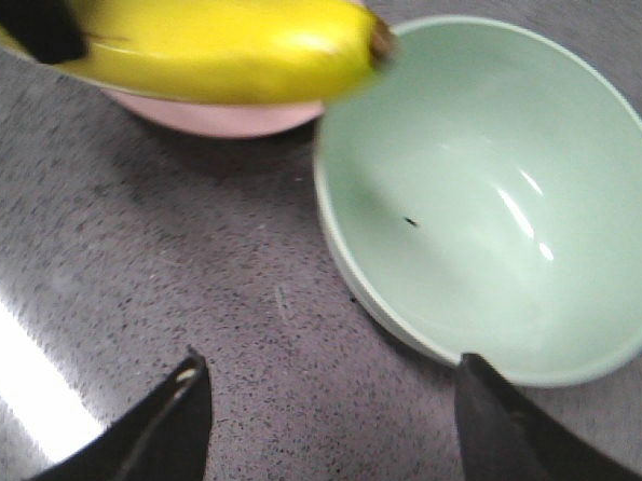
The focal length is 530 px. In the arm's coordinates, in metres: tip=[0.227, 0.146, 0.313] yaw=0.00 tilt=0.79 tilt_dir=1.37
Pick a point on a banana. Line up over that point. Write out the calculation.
Banana: at (191, 51)
Going straight down, the gripper lands at: (265, 445)
Offset right in the image ~ -0.043 m
Offset up in the image ~ 0.133 m
Image right, in the arm's axes = (cos(yaw), sin(yaw)) = (cos(0.00), sin(0.00)) = (1.000, 0.000)
Image up, in the arm's axes = (-sin(yaw), cos(yaw)) = (0.000, 1.000)
Move = offset right * image right + offset up * image up = -0.043 * (1.000, 0.000) + 0.133 * (0.000, 1.000) = (-0.043, 0.133) m
Goal = tip + move = (0.227, 0.146) + (-0.043, 0.133) = (0.184, 0.279) m
Length of the move = sqrt((-0.043)**2 + 0.133**2) = 0.140 m
Lined up already (within 0.02 m)? 0.140 >= 0.02, so no
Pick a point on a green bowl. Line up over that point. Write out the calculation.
Green bowl: at (495, 186)
Going straight down, the gripper lands at: (265, 445)
Offset right in the image ~ 0.150 m
Offset up in the image ~ 0.163 m
Image right, in the arm's axes = (cos(yaw), sin(yaw)) = (cos(0.00), sin(0.00)) = (1.000, 0.000)
Image up, in the arm's axes = (-sin(yaw), cos(yaw)) = (0.000, 1.000)
Move = offset right * image right + offset up * image up = 0.150 * (1.000, 0.000) + 0.163 * (0.000, 1.000) = (0.150, 0.163) m
Goal = tip + move = (0.227, 0.146) + (0.150, 0.163) = (0.377, 0.309) m
Length of the move = sqrt(0.150**2 + 0.163**2) = 0.222 m
Lined up already (within 0.02 m)? 0.222 >= 0.02, so no
